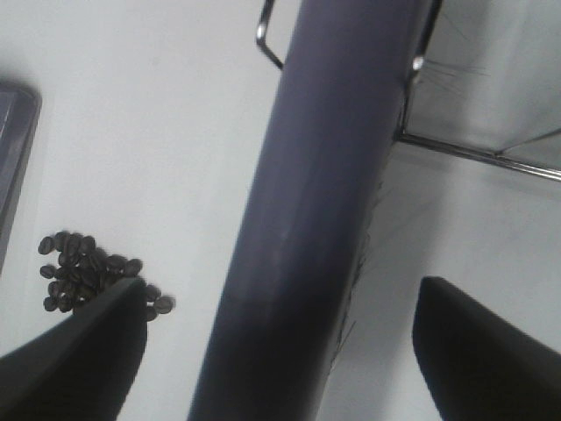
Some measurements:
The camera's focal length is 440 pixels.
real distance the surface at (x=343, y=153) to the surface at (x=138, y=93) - 6.5 in.
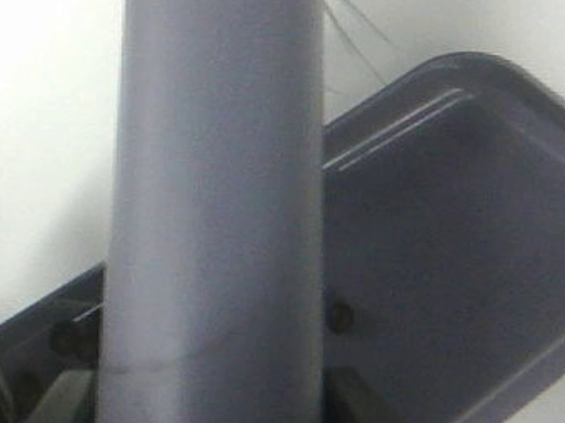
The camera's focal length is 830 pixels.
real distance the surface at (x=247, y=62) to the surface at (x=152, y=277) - 1.2 in.
